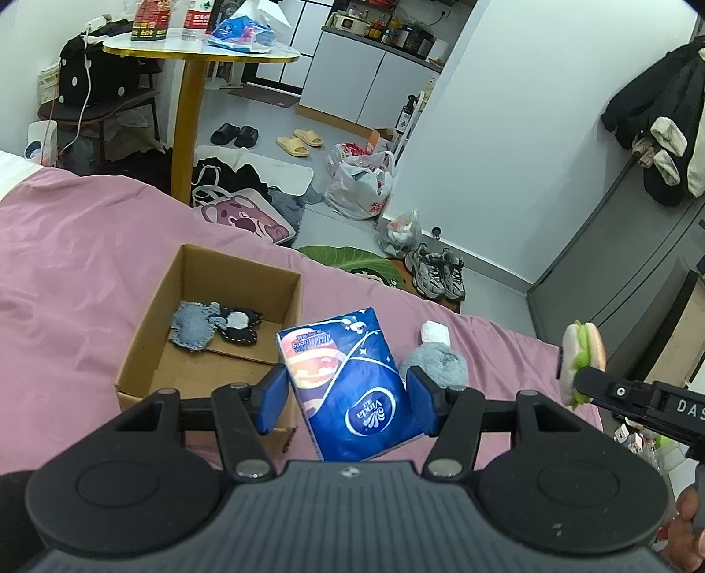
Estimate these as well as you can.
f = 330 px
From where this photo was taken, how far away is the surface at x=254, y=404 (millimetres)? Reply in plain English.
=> Its depth is about 98 millimeters.
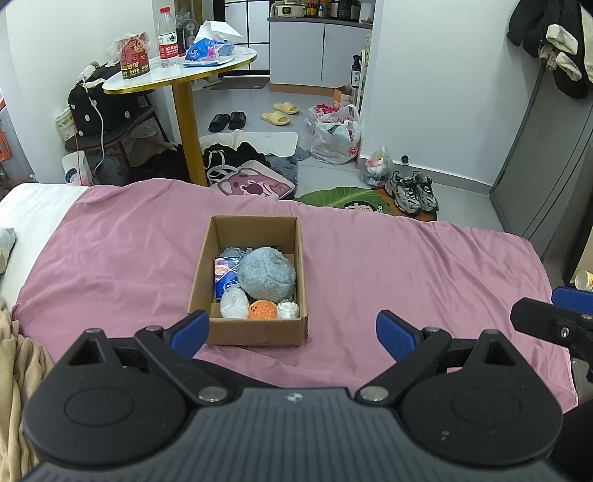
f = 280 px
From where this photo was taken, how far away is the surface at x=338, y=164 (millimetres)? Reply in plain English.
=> Its depth is about 1497 millimeters.
